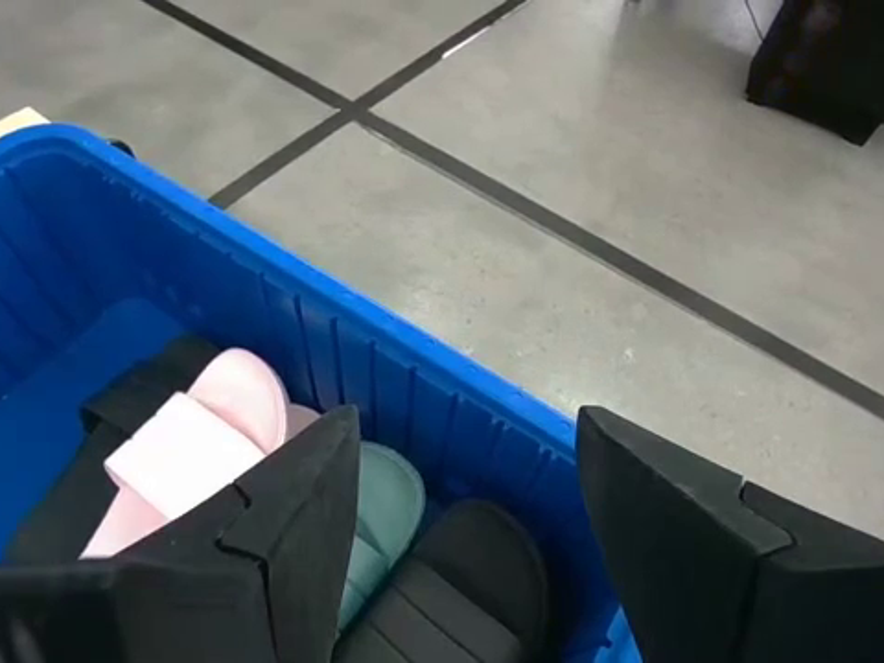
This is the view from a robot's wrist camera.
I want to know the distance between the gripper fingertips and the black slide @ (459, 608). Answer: 28.3 cm
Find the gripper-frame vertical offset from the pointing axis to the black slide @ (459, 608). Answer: down by 22.2 cm
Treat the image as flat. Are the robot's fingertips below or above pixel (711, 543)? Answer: above
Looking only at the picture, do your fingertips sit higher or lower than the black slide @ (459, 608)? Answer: higher
